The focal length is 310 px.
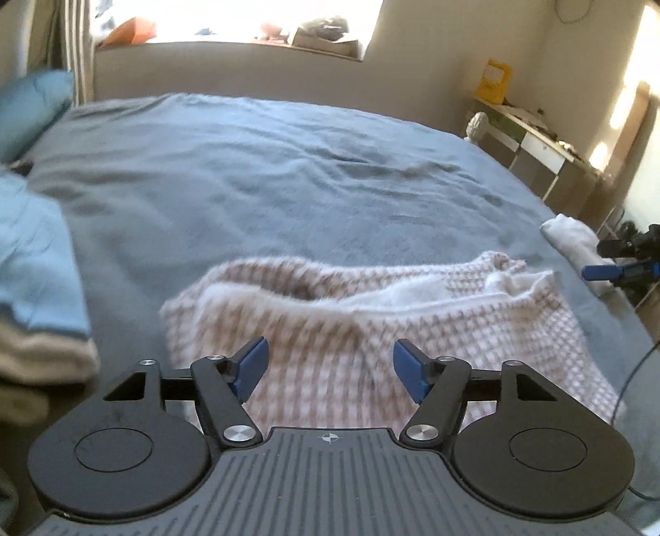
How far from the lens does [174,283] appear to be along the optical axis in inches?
11.15

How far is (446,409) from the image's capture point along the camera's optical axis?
0.226ft

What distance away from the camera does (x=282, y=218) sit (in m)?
0.400

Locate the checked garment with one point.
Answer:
(371, 330)

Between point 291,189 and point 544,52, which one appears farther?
point 544,52

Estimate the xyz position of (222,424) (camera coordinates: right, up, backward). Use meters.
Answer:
(-0.025, -0.036, -0.063)

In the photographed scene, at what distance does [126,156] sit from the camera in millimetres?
432

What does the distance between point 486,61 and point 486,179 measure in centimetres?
131.2

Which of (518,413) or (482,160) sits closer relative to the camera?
(518,413)

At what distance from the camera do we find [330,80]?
1371 mm

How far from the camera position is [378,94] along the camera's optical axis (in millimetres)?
1472

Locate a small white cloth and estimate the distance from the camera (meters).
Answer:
(578, 252), 0.535 meters

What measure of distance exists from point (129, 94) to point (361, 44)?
1.227m

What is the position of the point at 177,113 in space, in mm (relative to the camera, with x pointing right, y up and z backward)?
(-369, 380, -610)

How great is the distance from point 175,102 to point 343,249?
0.675 m

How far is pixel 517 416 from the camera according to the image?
0.060 m

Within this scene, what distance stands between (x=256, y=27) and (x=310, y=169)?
62.07 inches

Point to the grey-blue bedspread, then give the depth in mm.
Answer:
[268,186], 447 mm

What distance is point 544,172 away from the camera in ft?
4.065

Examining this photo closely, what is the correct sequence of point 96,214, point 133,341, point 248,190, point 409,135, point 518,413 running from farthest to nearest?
1. point 409,135
2. point 248,190
3. point 96,214
4. point 133,341
5. point 518,413
